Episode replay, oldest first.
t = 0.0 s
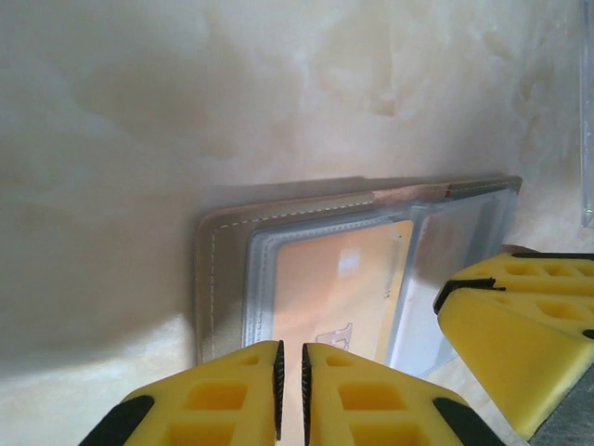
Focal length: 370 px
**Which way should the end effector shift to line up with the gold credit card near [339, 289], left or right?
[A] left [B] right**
B

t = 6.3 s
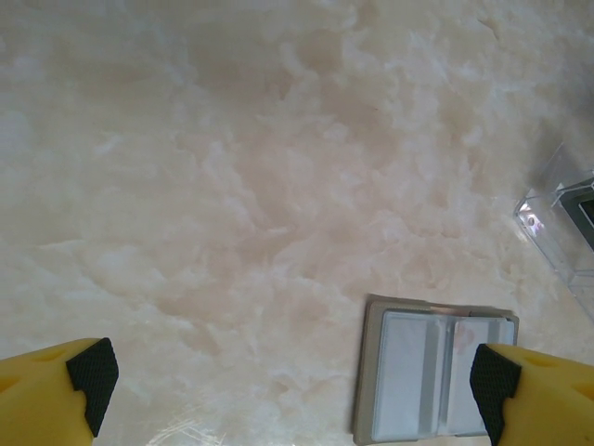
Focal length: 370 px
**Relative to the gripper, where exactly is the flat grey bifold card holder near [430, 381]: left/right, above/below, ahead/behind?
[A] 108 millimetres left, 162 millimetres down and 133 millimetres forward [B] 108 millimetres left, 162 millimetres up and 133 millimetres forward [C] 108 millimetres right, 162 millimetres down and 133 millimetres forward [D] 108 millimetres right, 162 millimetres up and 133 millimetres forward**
C

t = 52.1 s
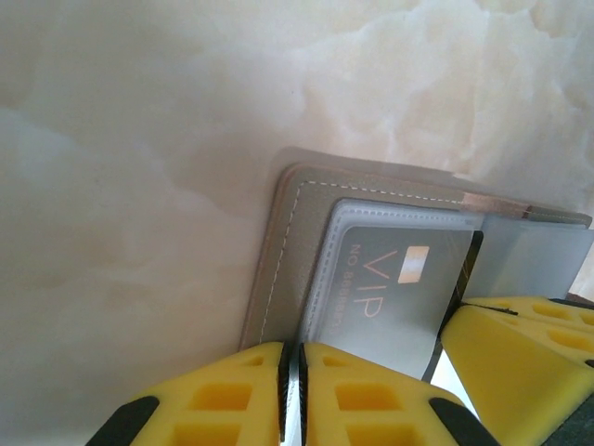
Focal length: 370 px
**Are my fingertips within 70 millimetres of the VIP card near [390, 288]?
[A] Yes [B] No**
A

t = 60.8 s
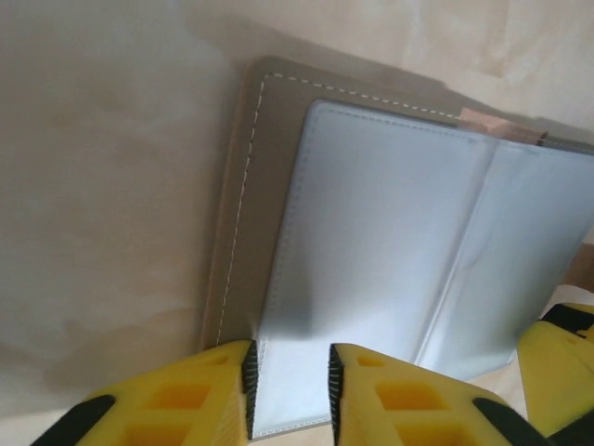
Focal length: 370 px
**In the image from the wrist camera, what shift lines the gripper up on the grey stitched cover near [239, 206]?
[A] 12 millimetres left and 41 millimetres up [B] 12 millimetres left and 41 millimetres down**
A

